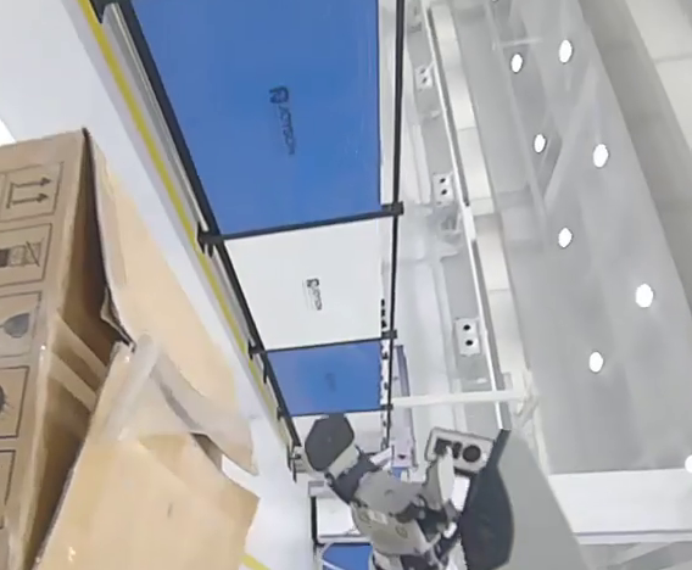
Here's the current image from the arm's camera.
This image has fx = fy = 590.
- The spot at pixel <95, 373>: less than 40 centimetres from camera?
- yes
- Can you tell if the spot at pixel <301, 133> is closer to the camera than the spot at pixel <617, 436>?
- yes
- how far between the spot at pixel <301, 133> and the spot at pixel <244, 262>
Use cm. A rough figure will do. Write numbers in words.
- ninety-nine centimetres
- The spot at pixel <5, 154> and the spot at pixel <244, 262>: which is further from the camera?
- the spot at pixel <244, 262>
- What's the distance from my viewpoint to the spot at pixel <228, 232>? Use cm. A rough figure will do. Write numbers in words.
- three hundred forty-five centimetres
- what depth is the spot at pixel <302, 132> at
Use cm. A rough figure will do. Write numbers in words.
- two hundred ninety-four centimetres
